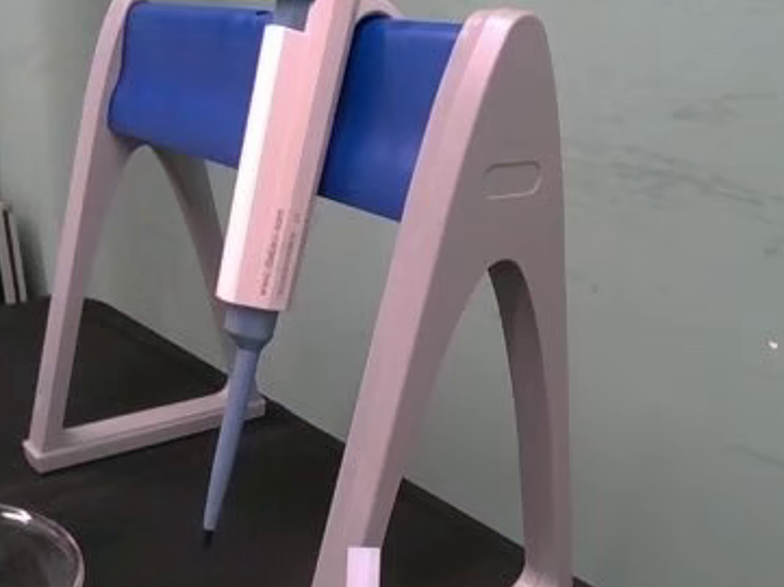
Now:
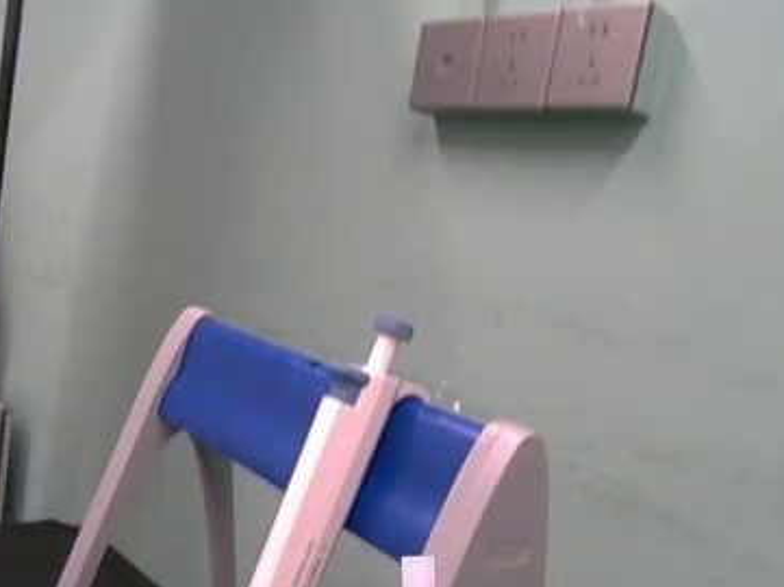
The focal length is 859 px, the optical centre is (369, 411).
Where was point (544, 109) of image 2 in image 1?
out of view
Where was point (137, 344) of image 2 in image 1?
hidden
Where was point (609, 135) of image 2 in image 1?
out of view
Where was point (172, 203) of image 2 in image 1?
out of view
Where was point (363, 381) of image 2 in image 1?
out of view
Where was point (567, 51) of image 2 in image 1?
out of view
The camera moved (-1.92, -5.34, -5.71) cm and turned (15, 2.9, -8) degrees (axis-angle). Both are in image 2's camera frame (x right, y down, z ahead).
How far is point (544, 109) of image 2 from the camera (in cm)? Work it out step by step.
In image 1: out of view, so can't triangulate
Depth by eye ≈ 76.8 cm
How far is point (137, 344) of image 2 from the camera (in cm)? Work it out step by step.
In image 1: hidden, so can't triangulate
Depth by eye ≈ 138.5 cm
